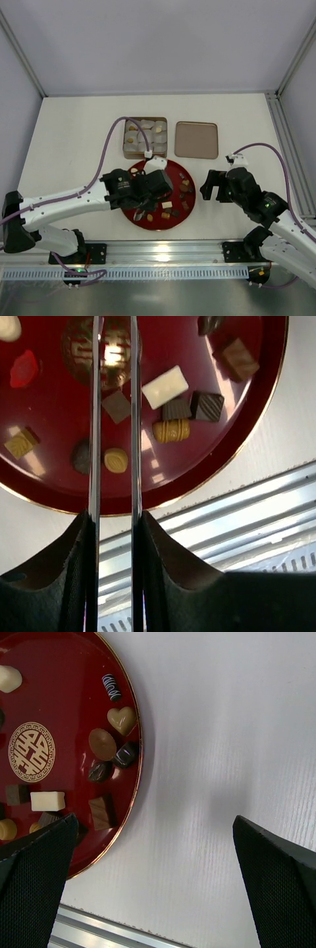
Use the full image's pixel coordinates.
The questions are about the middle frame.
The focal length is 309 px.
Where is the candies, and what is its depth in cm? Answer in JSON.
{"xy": [165, 386], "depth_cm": 26.2}
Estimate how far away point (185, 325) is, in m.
0.262
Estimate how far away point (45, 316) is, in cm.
25.7
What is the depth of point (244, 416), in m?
0.281
